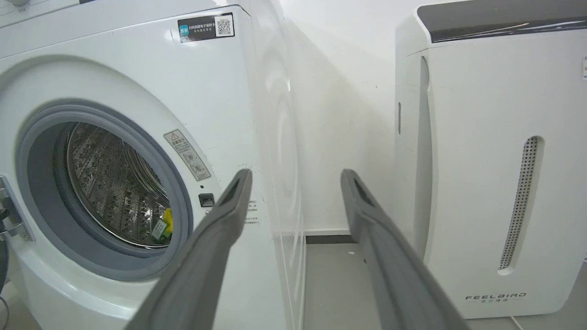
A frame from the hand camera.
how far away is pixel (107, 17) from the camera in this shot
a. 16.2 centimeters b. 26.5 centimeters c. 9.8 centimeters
b
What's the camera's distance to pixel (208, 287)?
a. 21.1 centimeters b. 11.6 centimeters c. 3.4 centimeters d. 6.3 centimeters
d
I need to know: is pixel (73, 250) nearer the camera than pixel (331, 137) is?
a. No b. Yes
b
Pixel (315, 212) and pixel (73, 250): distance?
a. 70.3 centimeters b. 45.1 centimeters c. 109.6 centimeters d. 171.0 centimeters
a
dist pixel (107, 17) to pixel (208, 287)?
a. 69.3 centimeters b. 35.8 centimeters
b
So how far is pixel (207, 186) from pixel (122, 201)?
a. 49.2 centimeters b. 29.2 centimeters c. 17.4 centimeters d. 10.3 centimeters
a
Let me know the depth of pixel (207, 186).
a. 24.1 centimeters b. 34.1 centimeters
b
